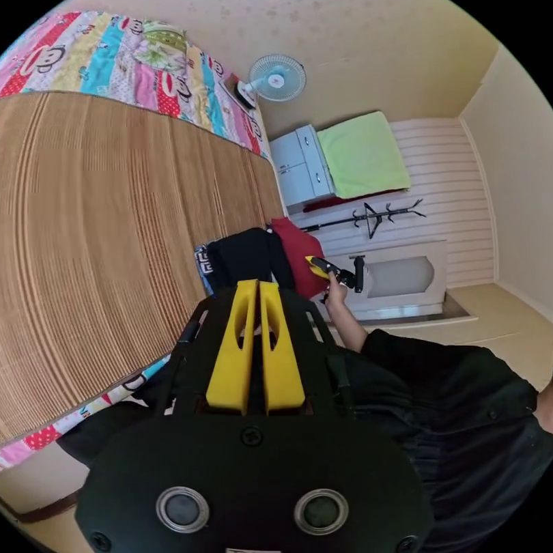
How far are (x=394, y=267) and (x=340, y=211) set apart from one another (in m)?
1.07

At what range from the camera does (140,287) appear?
0.44 metres

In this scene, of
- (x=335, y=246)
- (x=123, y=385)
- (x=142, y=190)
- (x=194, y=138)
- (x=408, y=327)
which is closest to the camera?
(x=123, y=385)

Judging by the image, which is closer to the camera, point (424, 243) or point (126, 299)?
point (126, 299)

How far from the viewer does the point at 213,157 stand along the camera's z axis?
0.78 meters

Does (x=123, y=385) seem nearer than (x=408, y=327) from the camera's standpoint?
Yes

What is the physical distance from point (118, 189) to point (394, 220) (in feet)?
9.06

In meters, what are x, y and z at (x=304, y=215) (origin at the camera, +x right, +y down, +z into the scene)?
(0.411, -0.873, 2.677)

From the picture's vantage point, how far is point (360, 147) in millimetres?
2005

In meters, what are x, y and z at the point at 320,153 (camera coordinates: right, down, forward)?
(0.568, -1.523, 2.107)

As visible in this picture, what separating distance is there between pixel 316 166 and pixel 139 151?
2153 millimetres

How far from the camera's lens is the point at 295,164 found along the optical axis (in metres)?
2.22

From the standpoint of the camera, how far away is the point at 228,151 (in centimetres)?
88.2

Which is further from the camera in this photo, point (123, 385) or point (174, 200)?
point (174, 200)

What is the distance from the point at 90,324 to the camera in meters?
0.30

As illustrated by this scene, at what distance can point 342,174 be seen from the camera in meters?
2.18

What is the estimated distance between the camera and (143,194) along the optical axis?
1.533ft

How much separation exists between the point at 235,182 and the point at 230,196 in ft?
0.36

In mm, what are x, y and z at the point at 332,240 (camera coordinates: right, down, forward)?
(793, -504, 2632)

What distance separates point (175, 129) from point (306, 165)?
76.58 inches

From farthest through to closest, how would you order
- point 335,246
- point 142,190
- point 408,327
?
point 335,246, point 408,327, point 142,190

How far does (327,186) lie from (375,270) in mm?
1303

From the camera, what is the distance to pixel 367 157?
6.575 feet
